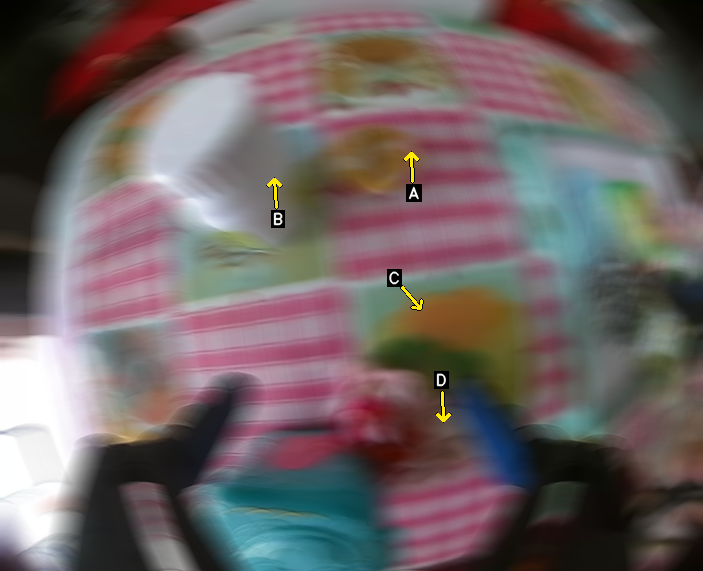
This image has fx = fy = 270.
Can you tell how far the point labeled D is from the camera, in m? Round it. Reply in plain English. Seen from the camera, the point labeled D lies at a depth of 0.13 m.
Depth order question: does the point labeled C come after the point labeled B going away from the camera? Yes.
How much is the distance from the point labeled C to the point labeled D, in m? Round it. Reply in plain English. Measured point to point, the point labeled C and the point labeled D are 0.07 m apart.
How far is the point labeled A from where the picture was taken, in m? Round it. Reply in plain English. The distance between the lens and the point labeled A is 0.14 m.
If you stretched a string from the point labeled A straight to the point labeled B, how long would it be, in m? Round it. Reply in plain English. As the crow flies, the point labeled A to the point labeled B is 0.09 m.
